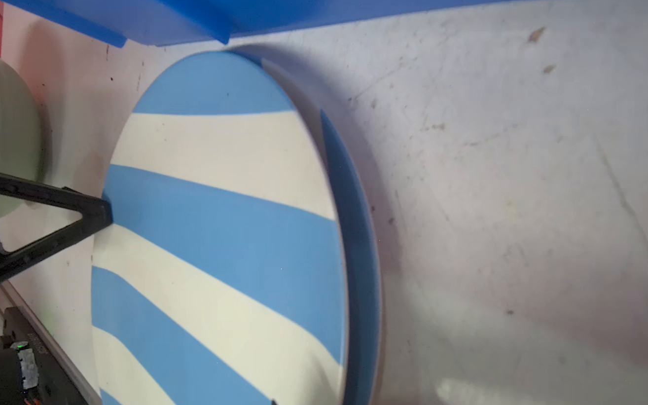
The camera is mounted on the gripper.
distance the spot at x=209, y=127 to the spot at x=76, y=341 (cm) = 23.9
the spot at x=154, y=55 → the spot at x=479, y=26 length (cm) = 18.0
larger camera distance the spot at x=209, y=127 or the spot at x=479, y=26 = spot at x=209, y=127
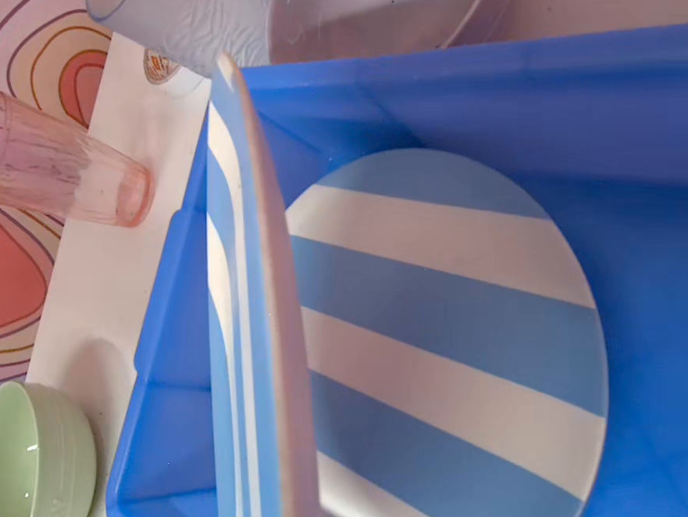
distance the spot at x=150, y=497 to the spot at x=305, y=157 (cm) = 21.2
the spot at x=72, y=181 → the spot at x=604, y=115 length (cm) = 40.2
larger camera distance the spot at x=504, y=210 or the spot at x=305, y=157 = spot at x=305, y=157
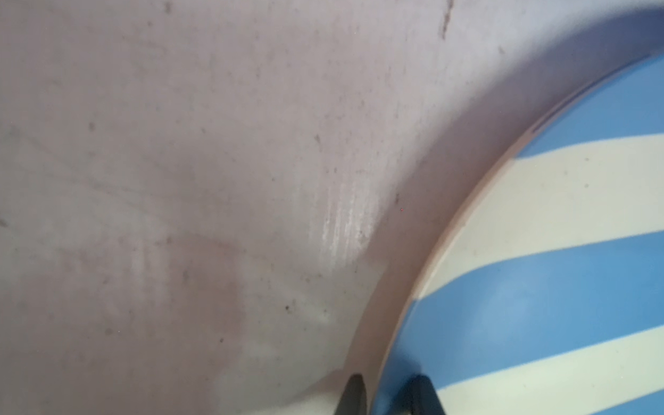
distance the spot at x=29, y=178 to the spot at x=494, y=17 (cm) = 10.1
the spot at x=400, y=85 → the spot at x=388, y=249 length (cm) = 3.9
